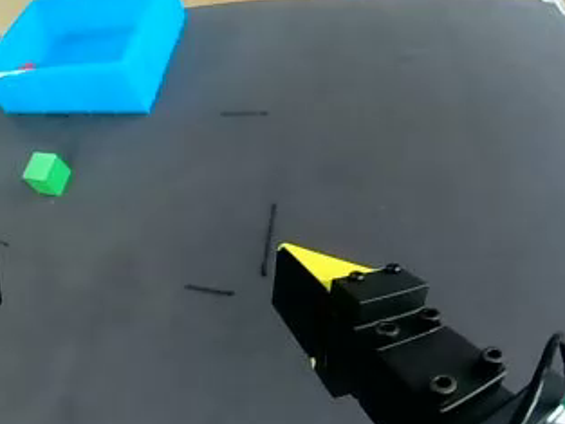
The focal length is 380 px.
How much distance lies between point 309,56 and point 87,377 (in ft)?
1.149

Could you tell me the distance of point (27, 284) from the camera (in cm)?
27.9

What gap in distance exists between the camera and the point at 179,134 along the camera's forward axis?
340 millimetres

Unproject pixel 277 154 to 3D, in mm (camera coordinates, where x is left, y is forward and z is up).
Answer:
(4, 318, 48)

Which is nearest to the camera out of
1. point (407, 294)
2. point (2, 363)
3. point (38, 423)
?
point (407, 294)

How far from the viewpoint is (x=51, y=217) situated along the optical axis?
0.310 metres

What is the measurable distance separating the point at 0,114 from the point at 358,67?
44.1cm

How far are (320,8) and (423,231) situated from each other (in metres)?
0.281

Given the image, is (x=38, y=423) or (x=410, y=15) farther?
(x=410, y=15)

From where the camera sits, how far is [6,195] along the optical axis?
32.5 centimetres

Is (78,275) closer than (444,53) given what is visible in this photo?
Yes

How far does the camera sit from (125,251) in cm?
29.0

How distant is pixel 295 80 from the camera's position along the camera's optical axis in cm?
35.3

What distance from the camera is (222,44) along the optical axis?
389 millimetres

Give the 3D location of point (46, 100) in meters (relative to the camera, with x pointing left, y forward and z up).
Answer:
(0.254, 0.344, 0.117)

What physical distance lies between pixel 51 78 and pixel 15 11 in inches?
97.64

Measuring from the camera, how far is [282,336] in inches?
9.96

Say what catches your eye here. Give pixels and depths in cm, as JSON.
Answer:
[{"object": "green cube", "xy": [44, 172], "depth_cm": 29.9}]
